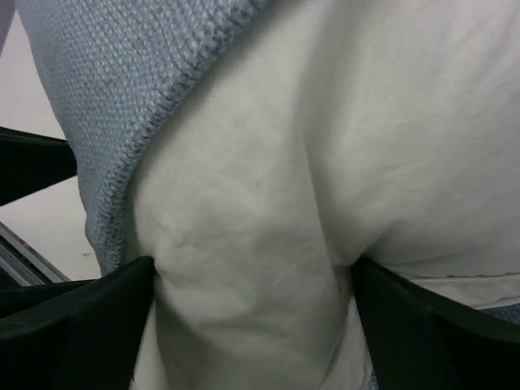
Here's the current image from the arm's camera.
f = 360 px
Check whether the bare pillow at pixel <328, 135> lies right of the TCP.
yes
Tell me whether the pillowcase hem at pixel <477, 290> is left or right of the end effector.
right
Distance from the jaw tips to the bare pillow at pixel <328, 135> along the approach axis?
0.5 inches
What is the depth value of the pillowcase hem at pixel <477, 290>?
4.8 inches
